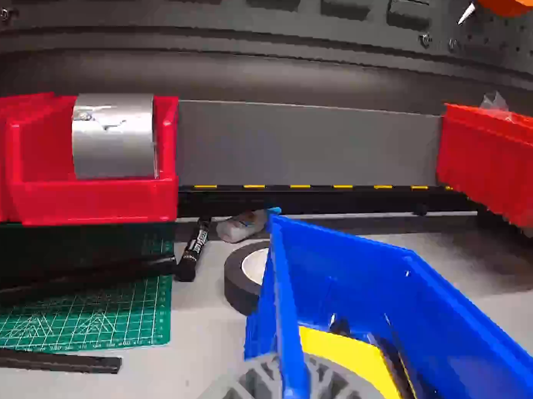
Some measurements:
the grey tape roll seen at [112, 132] measured width ... 5.0cm
